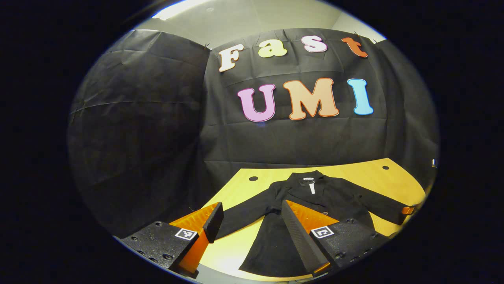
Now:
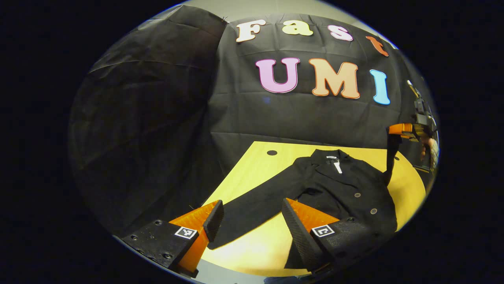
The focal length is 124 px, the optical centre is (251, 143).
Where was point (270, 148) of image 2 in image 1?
[252, 174]
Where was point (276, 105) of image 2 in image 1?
[259, 133]
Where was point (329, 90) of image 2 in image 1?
[306, 112]
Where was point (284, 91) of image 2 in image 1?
[264, 119]
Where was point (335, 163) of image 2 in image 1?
[310, 184]
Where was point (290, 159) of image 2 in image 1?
[267, 184]
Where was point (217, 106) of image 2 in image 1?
[208, 137]
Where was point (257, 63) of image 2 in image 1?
[239, 93]
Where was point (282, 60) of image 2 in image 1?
[260, 88]
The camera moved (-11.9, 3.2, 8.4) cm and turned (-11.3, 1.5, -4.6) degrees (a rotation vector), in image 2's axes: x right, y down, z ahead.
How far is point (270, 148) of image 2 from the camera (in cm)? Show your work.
Same point in image 1: (252, 174)
Lens distortion: too large to triangulate
Depth by eye ≈ 62.6 cm
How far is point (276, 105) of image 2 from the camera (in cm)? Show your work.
Same point in image 1: (259, 133)
Lens distortion: too large to triangulate
Depth by eye ≈ 78.0 cm
